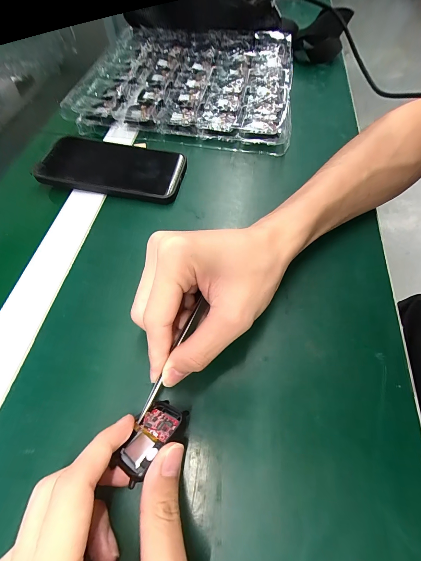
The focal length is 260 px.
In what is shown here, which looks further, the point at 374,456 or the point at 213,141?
the point at 213,141

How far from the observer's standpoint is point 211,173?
12.38 inches

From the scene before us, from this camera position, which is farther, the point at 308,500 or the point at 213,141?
the point at 213,141

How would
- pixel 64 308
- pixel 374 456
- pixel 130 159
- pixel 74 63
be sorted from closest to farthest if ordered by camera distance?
pixel 374 456, pixel 64 308, pixel 130 159, pixel 74 63

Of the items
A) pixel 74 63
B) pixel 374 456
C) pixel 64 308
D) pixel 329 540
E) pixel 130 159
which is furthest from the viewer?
pixel 74 63

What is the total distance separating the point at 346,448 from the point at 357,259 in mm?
166

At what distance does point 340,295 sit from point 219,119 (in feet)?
0.884

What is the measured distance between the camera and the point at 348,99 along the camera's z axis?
1.373ft

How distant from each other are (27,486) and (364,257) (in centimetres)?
32.0

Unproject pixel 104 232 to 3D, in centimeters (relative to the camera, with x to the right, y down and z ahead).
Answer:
(-10.9, -4.9, 27.1)

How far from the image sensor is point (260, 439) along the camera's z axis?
0.598 feet

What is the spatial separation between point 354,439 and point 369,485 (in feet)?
0.083

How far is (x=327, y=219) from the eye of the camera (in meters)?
0.227

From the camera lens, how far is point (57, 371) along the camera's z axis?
7.91 inches

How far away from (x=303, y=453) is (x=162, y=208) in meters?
0.252

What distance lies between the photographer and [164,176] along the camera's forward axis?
0.974 ft

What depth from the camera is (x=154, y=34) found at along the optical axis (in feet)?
1.581

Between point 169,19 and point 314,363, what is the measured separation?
0.619 meters

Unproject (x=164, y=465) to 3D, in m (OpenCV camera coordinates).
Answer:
(-0.025, 0.102, 0.145)

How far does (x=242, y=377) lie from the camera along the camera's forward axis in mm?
203

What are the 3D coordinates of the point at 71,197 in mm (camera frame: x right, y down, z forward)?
(-162, -96, 308)

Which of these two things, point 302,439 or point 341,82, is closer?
point 302,439

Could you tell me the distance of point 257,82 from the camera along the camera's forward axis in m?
0.390
